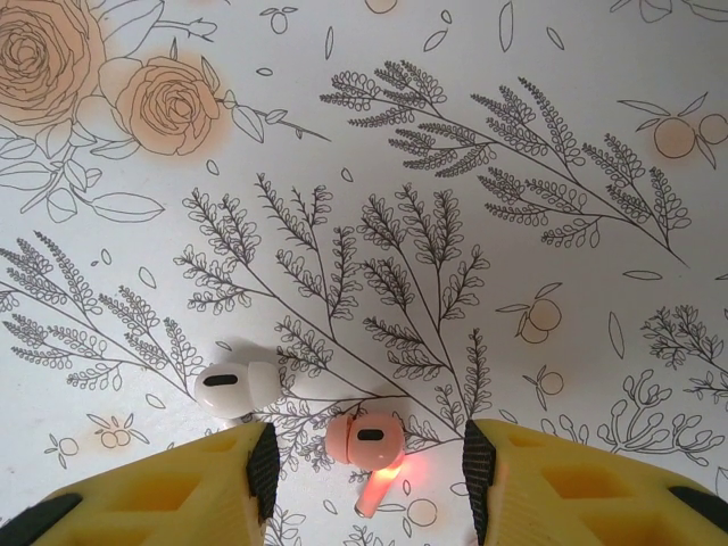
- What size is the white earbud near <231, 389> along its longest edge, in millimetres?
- Looks like 22 mm.
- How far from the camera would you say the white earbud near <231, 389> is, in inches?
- 4.6 in, roughly.
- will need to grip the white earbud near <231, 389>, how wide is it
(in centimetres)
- Close to 1.4 cm.
